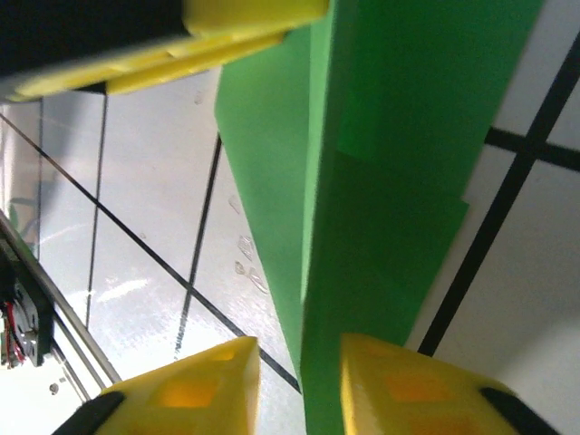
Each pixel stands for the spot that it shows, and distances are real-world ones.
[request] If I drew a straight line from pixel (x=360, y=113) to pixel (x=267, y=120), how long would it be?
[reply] 3.5 cm
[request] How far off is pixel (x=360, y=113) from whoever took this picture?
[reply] Approximately 10.1 cm.
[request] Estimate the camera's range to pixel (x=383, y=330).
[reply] Pixel (x=383, y=330) sits about 10.5 cm away.
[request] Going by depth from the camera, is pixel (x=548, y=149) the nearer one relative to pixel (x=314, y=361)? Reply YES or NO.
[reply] YES
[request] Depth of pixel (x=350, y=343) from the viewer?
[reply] It's about 8.2 cm away.
